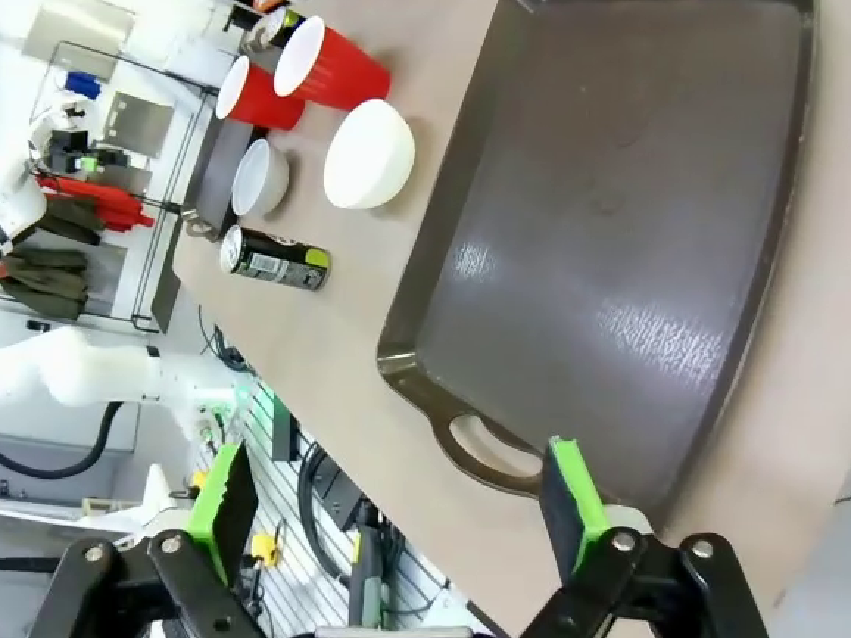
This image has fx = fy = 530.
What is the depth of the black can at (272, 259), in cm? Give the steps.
Physical span ≈ 12.0 cm
Edge pixels: (223, 246), (327, 274)
Apparent span = √((327 − 223)² + (274 − 246)²) = 108 px
Depth = focal length × physical span ÷ apparent span = 530 × 12.0 ÷ 108 = 58.9 cm
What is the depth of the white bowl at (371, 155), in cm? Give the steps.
Physical span ≈ 10.5 cm
Edge pixels: (345, 209), (394, 110)
Apparent span = √((394 − 345)² + (209 − 110)²) = 110 px
Depth = focal length × physical span ÷ apparent span = 530 × 10.5 ÷ 110 = 50.6 cm
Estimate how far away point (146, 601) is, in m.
0.087
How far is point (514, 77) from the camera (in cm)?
42.7
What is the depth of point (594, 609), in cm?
7.3
